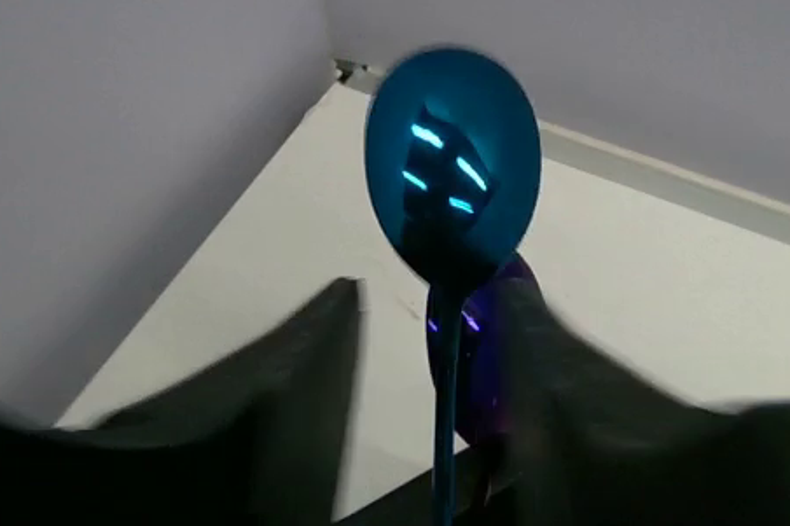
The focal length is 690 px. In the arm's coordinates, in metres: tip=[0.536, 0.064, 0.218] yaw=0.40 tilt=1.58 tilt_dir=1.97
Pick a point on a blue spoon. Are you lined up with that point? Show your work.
Blue spoon: at (453, 163)
Going straight down, the gripper lands at: (427, 290)
Offset right in the picture ≈ 0.005 m
Offset up in the picture ≈ 0.008 m
Picture right, in the arm's axes = (cos(yaw), sin(yaw)) = (cos(0.40), sin(0.40)) = (0.921, 0.389)
Picture up, in the arm's axes = (-sin(yaw), cos(yaw)) = (-0.389, 0.921)
Move = offset right × picture right + offset up × picture up = 0.005 × (0.921, 0.389) + 0.008 × (-0.389, 0.921) = (0.001, 0.009) m
Target = tip + move = (0.536, 0.064) + (0.001, 0.009) = (0.537, 0.073) m
Length of the move = √(0.001² + 0.009²) = 0.009 m
Lined up (within 0.02 m)? 0.009 < 0.02, so yes
